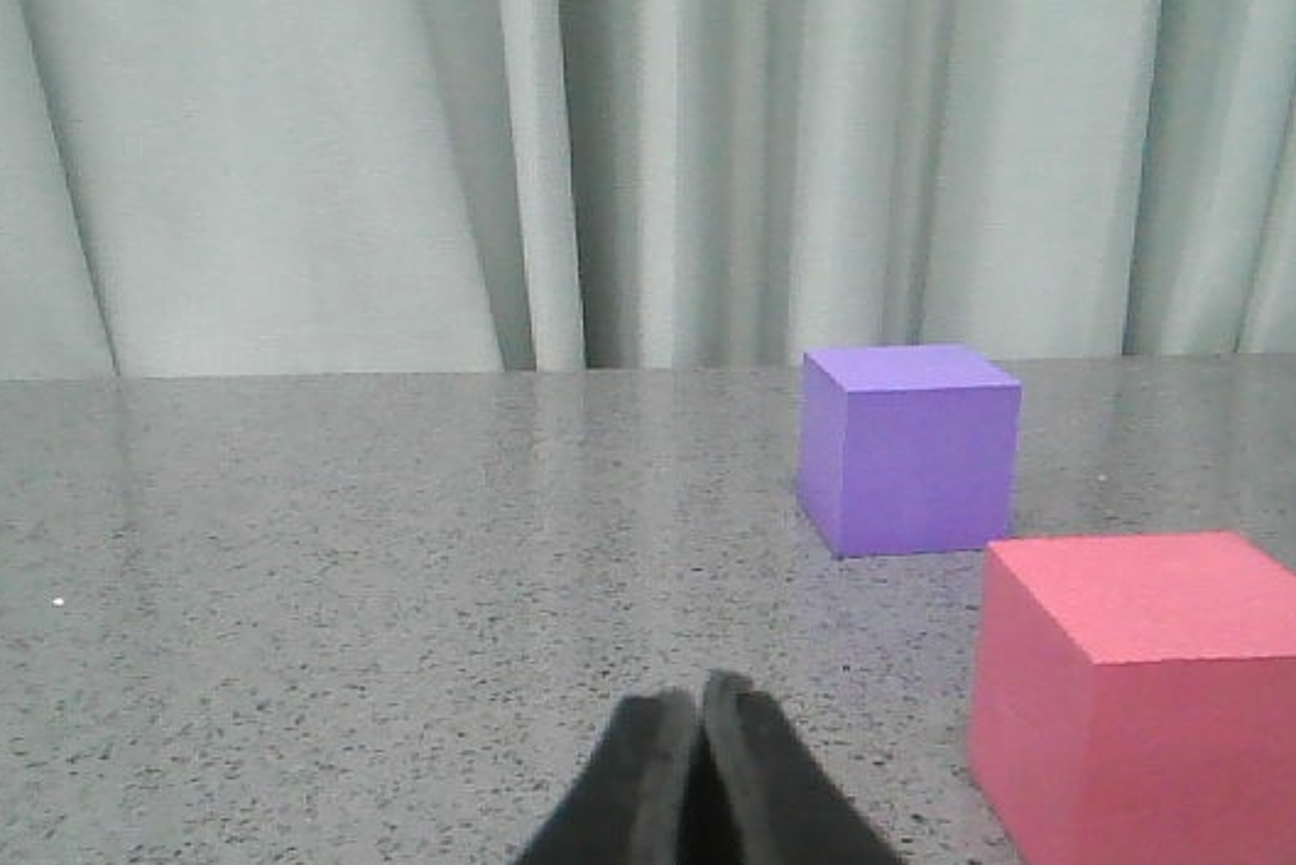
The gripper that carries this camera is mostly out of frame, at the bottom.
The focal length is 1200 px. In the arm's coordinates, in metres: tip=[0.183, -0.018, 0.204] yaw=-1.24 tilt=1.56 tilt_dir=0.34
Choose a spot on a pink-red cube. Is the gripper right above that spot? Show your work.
Pink-red cube: at (1167, 721)
Spot straight below the gripper: (688, 843)
Error right in the picture: about 0.093 m
Error up in the picture: about 0.104 m
Picture right, in the arm's axes = (cos(yaw), sin(yaw)) = (cos(-1.24), sin(-1.24)) = (0.325, -0.946)
Picture up, in the arm's axes = (-sin(yaw), cos(yaw)) = (0.946, 0.325)
Move = error right * picture right + error up * picture up = 0.093 * (0.325, -0.946) + 0.104 * (0.946, 0.325) = (0.129, -0.054) m
New position = tip + move = (0.183, -0.018) + (0.129, -0.054) = (0.312, -0.072) m
Length of the move = sqrt(0.129^2 + (-0.054)^2) = 0.140 m
Lined up (within 0.02 m)? 0.140 >= 0.02, so no
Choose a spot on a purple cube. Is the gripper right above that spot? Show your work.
Purple cube: at (910, 447)
Spot straight below the gripper: (688, 843)
Error right in the picture: about 0.077 m
Error up in the picture: about 0.288 m
Picture right, in the arm's axes = (cos(yaw), sin(yaw)) = (cos(-1.24), sin(-1.24)) = (0.325, -0.946)
Picture up, in the arm's axes = (-sin(yaw), cos(yaw)) = (0.946, 0.325)
Move = error right * picture right + error up * picture up = 0.077 * (0.325, -0.946) + 0.288 * (0.946, 0.325) = (0.297, 0.021) m
New position = tip + move = (0.183, -0.018) + (0.297, 0.021) = (0.480, 0.003) m
Length of the move = sqrt(0.297^2 + 0.021^2) = 0.298 m
Lined up (within 0.02 m)? 0.298 >= 0.02, so no
